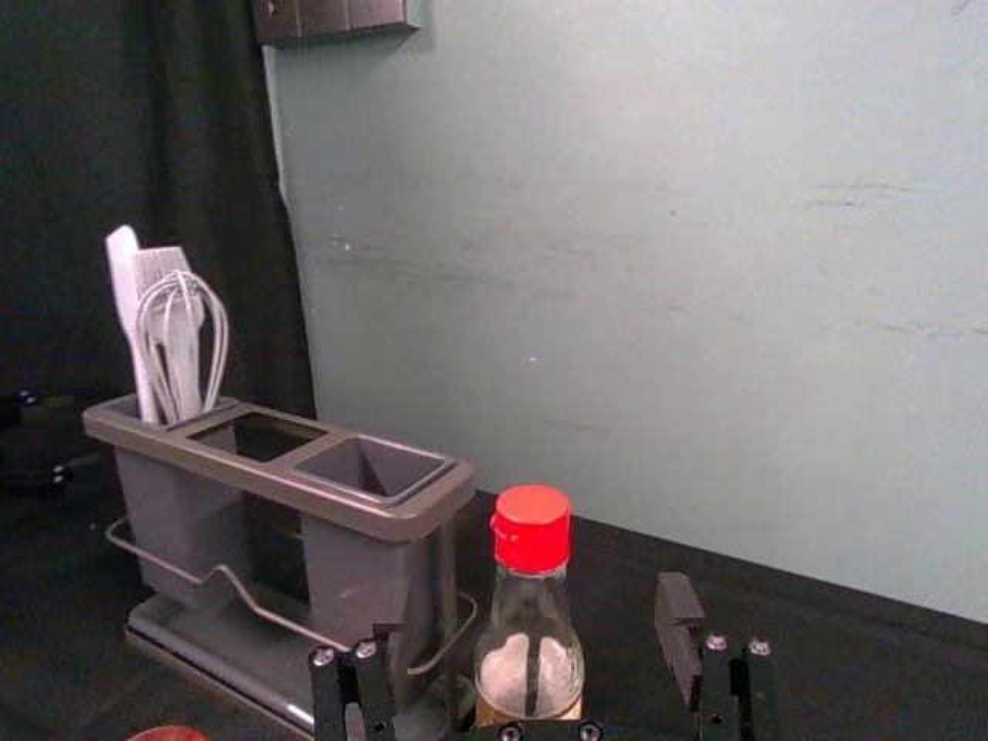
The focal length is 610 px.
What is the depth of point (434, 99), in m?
0.82
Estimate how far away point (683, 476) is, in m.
0.81
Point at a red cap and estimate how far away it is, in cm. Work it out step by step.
Location: (530, 524)
Edges: (531, 485), (531, 573)
Size in the image = 573 - 485 = 88 px
True size ~ 3.4 cm
Depth = focal length * true size / size in the image = 610 * 3.4 / 88 = 23.6 cm
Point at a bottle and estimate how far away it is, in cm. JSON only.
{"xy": [530, 655], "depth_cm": 24.2}
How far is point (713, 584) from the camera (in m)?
0.46
